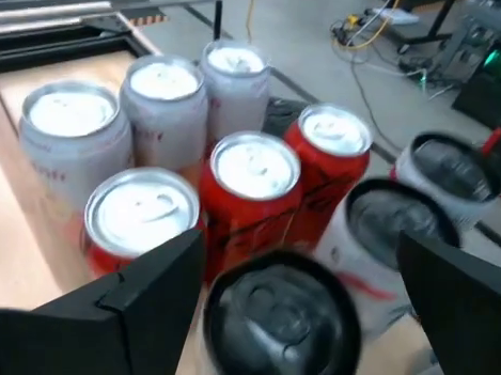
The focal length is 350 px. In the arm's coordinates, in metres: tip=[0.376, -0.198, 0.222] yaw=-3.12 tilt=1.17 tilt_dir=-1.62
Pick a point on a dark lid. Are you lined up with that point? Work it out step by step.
Dark lid: at (280, 316)
Going straight down, the gripper lands at: (288, 283)
Error right in the image: about -0.003 m
Error up in the image: about -0.012 m
Image right, in the arm's axes = (cos(yaw), sin(yaw)) = (cos(-3.12), sin(-3.12)) = (-1.000, -0.022)
Image up, in the arm's axes = (-sin(yaw), cos(yaw)) = (0.022, -1.000)
Move = error right * image right + error up * image up = -0.003 * (-1.000, -0.022) + (-0.012) * (0.022, -1.000) = (0.003, 0.012) m
Goal = tip + move = (0.376, -0.198) + (0.003, 0.012) = (0.379, -0.186) m
Length of the move = sqrt(0.003^2 + 0.012^2) = 0.012 m
Lined up (within 0.02 m)? 0.012 < 0.02, so yes
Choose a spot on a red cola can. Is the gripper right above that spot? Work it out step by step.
Red cola can: at (142, 209)
Going straight down, the gripper lands at: (288, 283)
Error right in the image: about -0.066 m
Error up in the image: about 0.049 m
Image right, in the arm's axes = (cos(yaw), sin(yaw)) = (cos(-3.12), sin(-3.12)) = (-1.000, -0.022)
Image up, in the arm's axes = (-sin(yaw), cos(yaw)) = (0.022, -1.000)
Move = error right * image right + error up * image up = -0.066 * (-1.000, -0.022) + 0.049 * (0.022, -1.000) = (0.067, -0.048) m
Goal = tip + move = (0.376, -0.198) + (0.067, -0.048) = (0.443, -0.246) m
Length of the move = sqrt(0.067^2 + (-0.048)^2) = 0.082 m
Lined up (within 0.02 m)? 0.082 >= 0.02, so no
